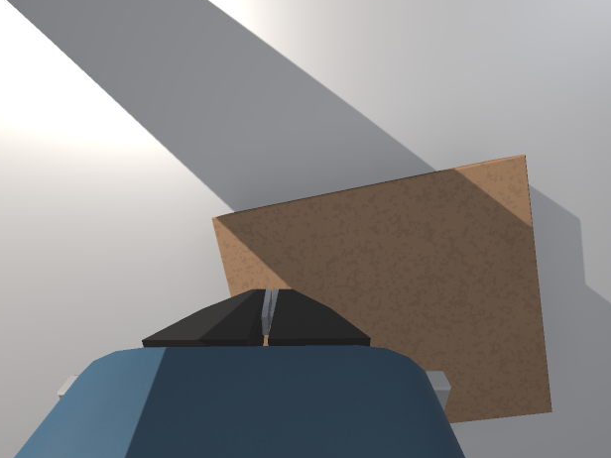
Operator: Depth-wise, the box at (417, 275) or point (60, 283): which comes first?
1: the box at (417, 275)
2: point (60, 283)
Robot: 1
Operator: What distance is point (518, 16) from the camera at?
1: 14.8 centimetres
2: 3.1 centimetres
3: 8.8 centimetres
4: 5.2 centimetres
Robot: 1
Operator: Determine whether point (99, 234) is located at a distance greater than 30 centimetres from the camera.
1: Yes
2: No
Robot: 2
